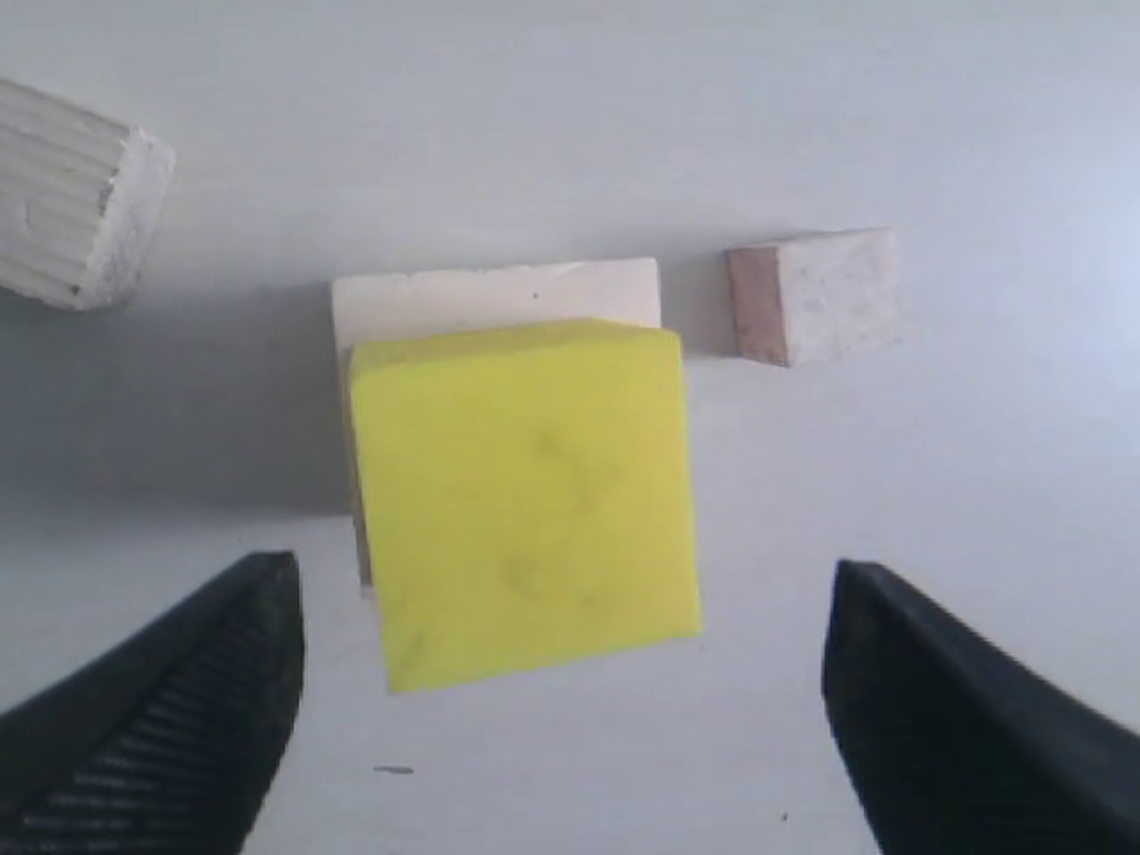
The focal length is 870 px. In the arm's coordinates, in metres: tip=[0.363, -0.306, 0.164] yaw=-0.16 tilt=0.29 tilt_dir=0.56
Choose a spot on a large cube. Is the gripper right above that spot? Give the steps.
Large cube: at (524, 449)
Spot straight below the gripper: (528, 530)
Gap right in the image: about 0.000 m
Gap up in the image: about 0.014 m
Image right, in the arm's axes = (cos(yaw), sin(yaw)) = (cos(-0.16), sin(-0.16)) = (0.987, -0.159)
Image up, in the arm's axes = (-sin(yaw), cos(yaw)) = (0.159, 0.987)
Move = gap right * image right + gap up * image up = 0.000 * (0.987, -0.159) + 0.014 * (0.159, 0.987) = (0.002, 0.014) m
Target = tip + move = (0.363, -0.306) + (0.002, 0.014) = (0.365, -0.292) m
Distance to move = sqrt(0.002^2 + 0.014^2) = 0.014 m
Lined up (within 0.02 m)? 0.014 < 0.02, so yes
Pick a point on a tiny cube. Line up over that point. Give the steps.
Tiny cube: at (816, 298)
Spot straight below the gripper: (528, 530)
Gap right in the image: about 0.110 m
Gap up in the image: about 0.033 m
Image right, in the arm's axes = (cos(yaw), sin(yaw)) = (cos(-0.16), sin(-0.16)) = (0.987, -0.159)
Image up, in the arm's axes = (-sin(yaw), cos(yaw)) = (0.159, 0.987)
Move = gap right * image right + gap up * image up = 0.110 * (0.987, -0.159) + 0.033 * (0.159, 0.987) = (0.114, 0.015) m
Target = tip + move = (0.363, -0.306) + (0.114, 0.015) = (0.477, -0.291) m
Distance to move = sqrt(0.114^2 + 0.015^2) = 0.115 m
Already lined up (within 0.02 m)? 0.115 >= 0.02, so no
